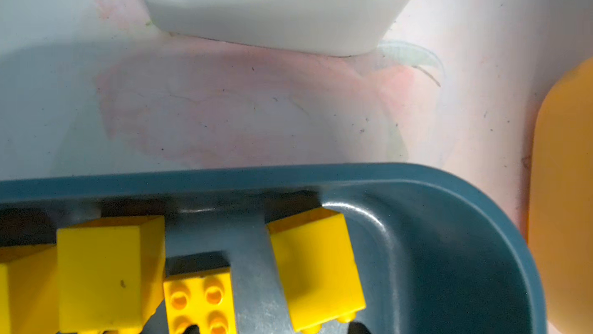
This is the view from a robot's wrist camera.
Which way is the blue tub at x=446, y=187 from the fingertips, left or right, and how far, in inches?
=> 2.1 inches to the right
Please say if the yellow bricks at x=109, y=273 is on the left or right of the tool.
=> Left
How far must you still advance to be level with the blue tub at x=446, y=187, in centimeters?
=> About 1.1 centimeters
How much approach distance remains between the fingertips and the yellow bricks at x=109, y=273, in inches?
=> About 0.9 inches
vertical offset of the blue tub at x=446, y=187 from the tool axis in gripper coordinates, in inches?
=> 1.8 inches up
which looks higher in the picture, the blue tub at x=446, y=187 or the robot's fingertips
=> The blue tub at x=446, y=187
